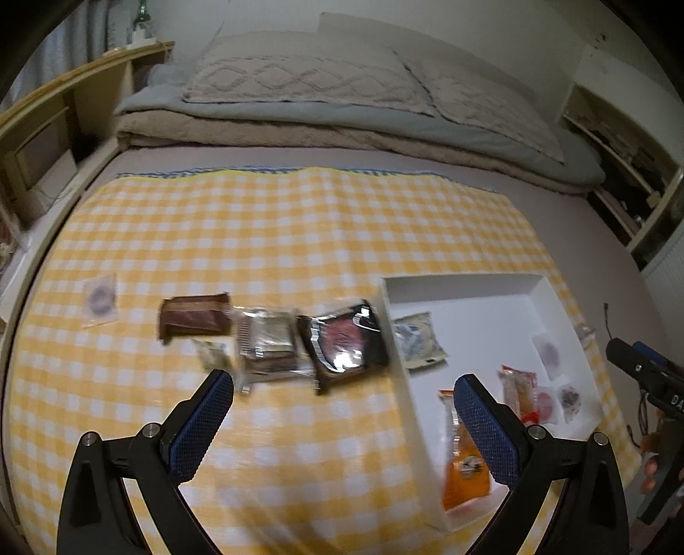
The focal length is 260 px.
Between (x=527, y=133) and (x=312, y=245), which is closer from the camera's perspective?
(x=312, y=245)

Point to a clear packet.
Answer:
(267, 342)

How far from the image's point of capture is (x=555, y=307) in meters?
0.34

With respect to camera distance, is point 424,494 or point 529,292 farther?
point 529,292

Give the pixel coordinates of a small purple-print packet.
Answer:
(101, 299)

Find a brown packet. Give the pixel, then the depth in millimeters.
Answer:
(193, 316), 260 millimeters

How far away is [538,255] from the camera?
1.511ft

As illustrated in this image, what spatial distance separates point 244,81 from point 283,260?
1.753 feet

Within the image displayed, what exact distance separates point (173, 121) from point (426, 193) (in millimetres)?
598

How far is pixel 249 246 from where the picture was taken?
343mm

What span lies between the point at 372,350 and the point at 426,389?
78 mm

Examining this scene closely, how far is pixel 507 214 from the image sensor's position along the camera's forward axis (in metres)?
0.52

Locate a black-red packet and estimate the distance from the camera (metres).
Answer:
(346, 342), 0.257 metres

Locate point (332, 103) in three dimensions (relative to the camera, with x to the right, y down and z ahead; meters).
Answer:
(-0.020, -0.489, 0.542)

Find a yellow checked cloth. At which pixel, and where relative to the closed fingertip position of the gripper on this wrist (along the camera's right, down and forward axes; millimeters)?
(278, 231), offset (-87, -133, 238)

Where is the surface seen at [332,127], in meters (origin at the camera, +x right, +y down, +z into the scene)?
(-0.019, -0.421, 0.564)

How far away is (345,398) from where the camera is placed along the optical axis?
0.823 feet

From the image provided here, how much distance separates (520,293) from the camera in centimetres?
37.4

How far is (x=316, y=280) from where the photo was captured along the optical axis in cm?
33.0

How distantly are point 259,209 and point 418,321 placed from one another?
284mm

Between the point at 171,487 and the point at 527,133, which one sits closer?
the point at 171,487

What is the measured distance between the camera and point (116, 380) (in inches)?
7.98
